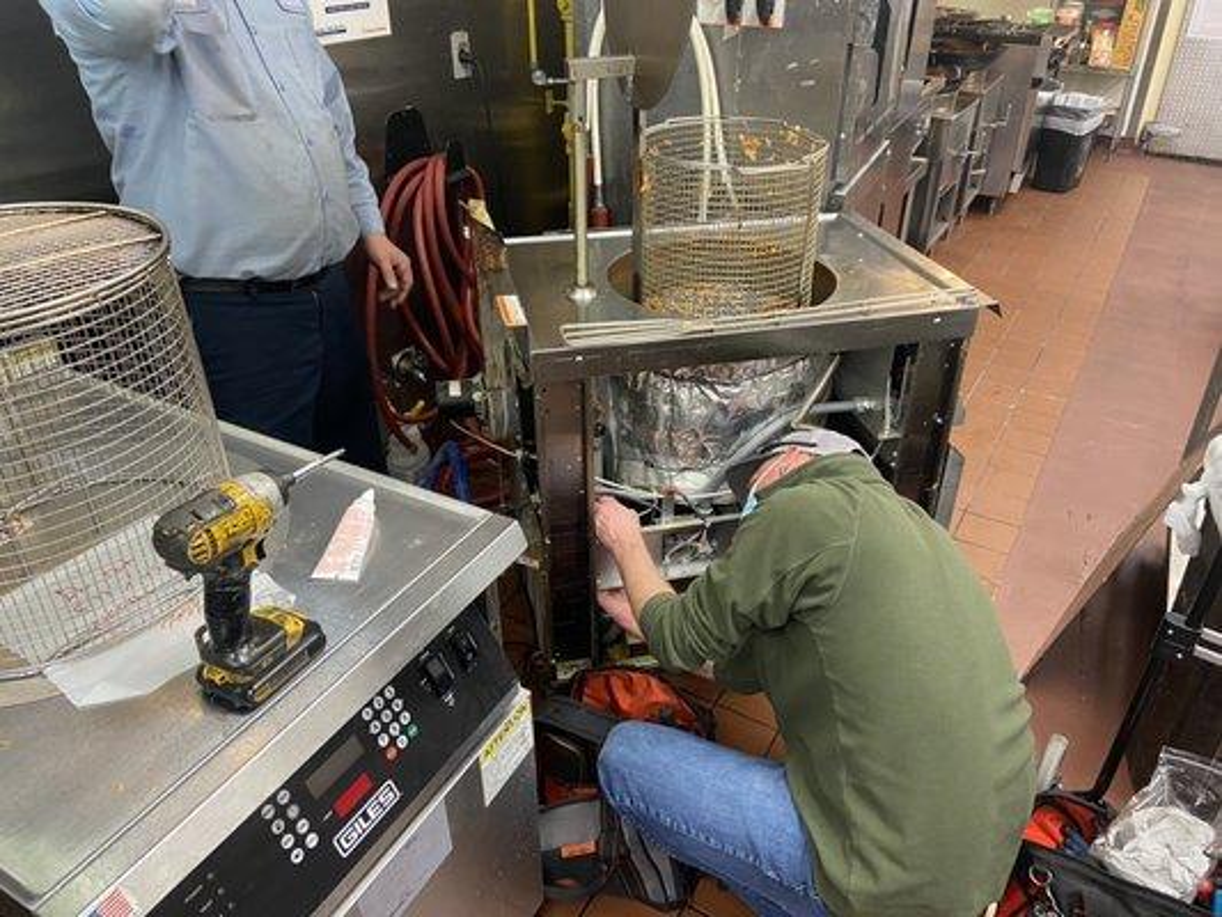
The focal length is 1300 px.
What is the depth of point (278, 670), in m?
1.222
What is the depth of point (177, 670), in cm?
124.2
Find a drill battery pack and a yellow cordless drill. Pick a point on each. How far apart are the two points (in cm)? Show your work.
Drill battery pack: at (257, 659), depth ≈ 120.9 cm
Yellow cordless drill: at (225, 574), depth ≈ 117.6 cm
Difference across the image ≈ 8.5 cm
Depth difference = 120.9 - 117.6 = 3.3 cm
Total distance = √(difference across the image² + depth difference²) = √(8.5² + 3.3²) = 9.1 cm
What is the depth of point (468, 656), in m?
1.411
